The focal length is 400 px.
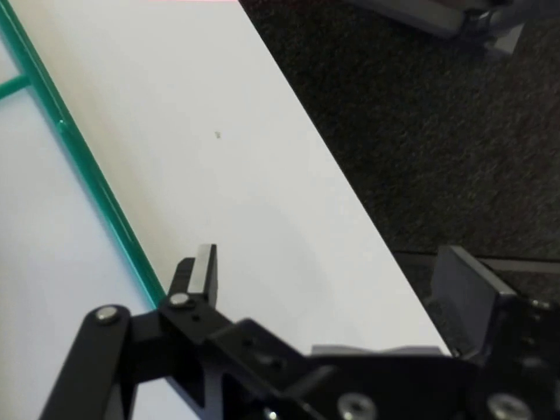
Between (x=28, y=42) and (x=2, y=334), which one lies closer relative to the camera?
(x=28, y=42)

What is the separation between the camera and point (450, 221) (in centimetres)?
104.3

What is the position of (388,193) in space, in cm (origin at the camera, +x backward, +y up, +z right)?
(-100.6, 4.1, 26.4)

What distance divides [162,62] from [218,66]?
0.026 meters

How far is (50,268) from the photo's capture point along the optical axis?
0.616ft

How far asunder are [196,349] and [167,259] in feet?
0.349

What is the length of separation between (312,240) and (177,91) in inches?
3.87

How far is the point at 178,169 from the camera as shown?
0.623ft

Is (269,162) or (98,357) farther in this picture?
(269,162)

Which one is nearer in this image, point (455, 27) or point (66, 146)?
point (66, 146)

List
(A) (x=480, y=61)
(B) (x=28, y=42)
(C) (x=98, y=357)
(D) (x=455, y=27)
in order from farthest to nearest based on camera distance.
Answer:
(A) (x=480, y=61), (D) (x=455, y=27), (B) (x=28, y=42), (C) (x=98, y=357)

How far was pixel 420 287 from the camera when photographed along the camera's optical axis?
3.470 ft

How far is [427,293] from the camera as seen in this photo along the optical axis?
106.2 centimetres

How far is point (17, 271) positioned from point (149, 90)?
4.31 inches

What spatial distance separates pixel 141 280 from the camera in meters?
0.190

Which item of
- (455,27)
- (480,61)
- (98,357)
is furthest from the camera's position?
(480,61)

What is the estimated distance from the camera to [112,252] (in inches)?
7.54

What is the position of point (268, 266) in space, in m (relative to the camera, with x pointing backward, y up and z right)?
(-0.205, -0.029, -0.006)

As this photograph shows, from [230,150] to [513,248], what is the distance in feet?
3.578

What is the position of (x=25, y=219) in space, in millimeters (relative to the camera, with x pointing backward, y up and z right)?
(-182, -4, -122)

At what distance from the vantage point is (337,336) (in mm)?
217

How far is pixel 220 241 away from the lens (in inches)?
7.84
